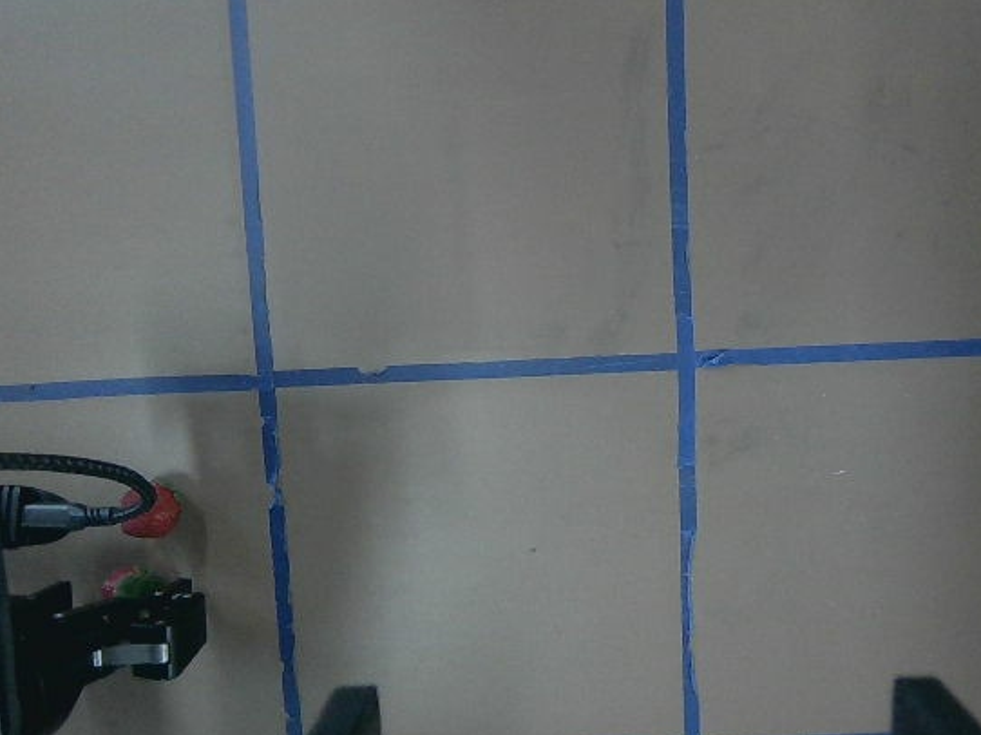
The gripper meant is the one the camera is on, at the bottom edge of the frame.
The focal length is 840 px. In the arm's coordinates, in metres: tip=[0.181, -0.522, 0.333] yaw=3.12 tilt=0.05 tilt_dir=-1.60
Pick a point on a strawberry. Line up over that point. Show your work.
Strawberry: at (152, 524)
Where the gripper would land: (594, 467)
Offset right in the image ≈ -0.247 m
Offset up in the image ≈ -0.023 m
Image right, in the arm's axes = (cos(yaw), sin(yaw)) = (cos(3.12), sin(3.12)) = (-1.000, 0.022)
Image up, in the arm's axes = (-sin(yaw), cos(yaw)) = (-0.022, -1.000)
Move = offset right · image right + offset up · image up = -0.247 · (-1.000, 0.022) + (-0.023) · (-0.022, -1.000) = (0.248, 0.018) m
Goal = tip + move = (0.181, -0.522) + (0.248, 0.018) = (0.429, -0.504) m
Distance to move = √(0.248² + 0.018²) = 0.249 m
Lined up before moving (within 0.02 m)? 0.249 ≥ 0.02, so no
